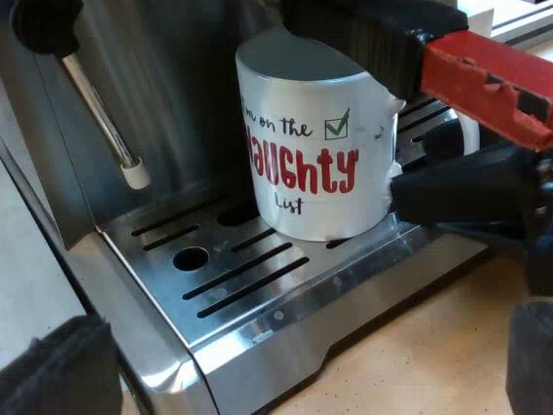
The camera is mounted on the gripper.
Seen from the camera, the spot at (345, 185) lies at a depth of 306 mm.
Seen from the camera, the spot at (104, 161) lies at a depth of 335 mm.
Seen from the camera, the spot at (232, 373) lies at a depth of 272 mm.
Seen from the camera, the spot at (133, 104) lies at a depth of 327 mm.
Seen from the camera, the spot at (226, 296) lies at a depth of 298 mm.
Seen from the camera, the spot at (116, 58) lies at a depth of 311 mm.
